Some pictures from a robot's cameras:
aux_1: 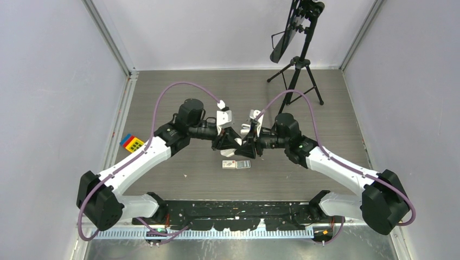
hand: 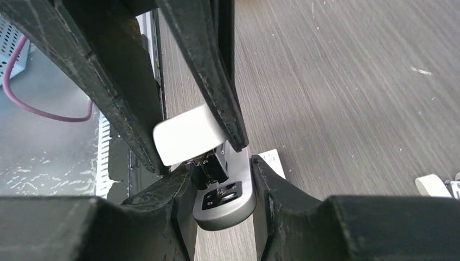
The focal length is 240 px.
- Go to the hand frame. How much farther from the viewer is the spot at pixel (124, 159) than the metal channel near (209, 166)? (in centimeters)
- ~28.5cm.
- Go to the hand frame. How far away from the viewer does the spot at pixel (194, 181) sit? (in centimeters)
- ~11.1cm.
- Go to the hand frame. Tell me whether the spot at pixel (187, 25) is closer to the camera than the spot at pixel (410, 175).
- Yes.
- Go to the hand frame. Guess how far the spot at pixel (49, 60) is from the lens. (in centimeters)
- ~60.5cm.
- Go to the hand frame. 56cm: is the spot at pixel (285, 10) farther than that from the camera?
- No.
